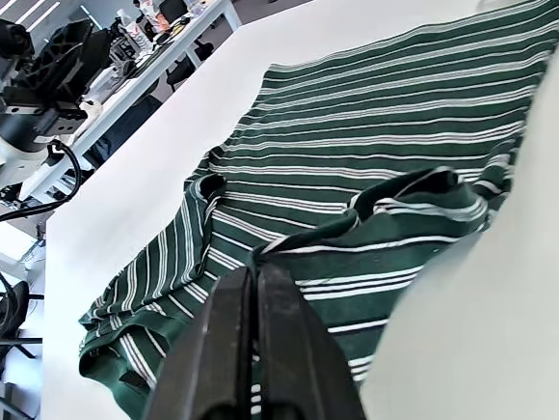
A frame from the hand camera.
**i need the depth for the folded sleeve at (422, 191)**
~0.162 m

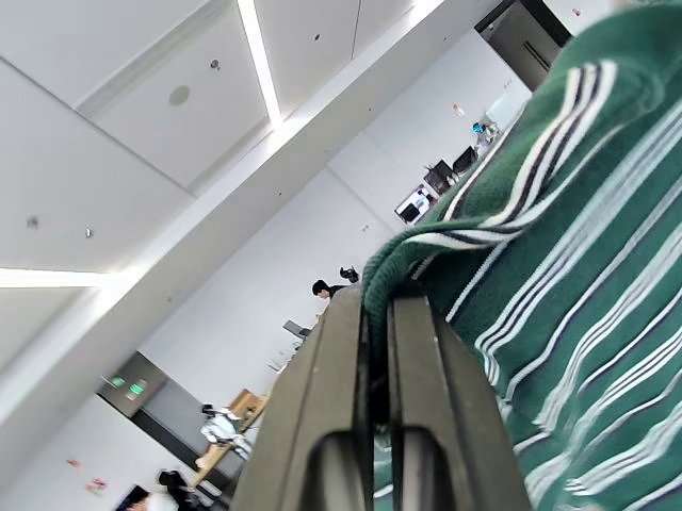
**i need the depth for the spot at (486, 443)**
~0.054 m

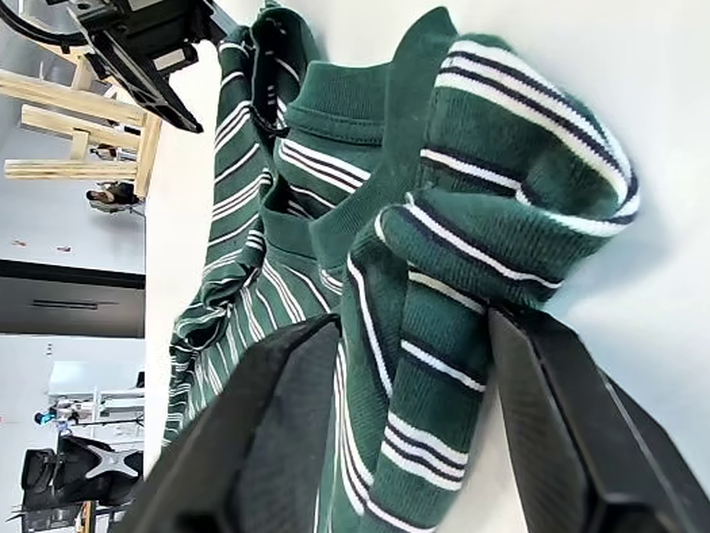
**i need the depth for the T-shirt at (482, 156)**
~0.099 m

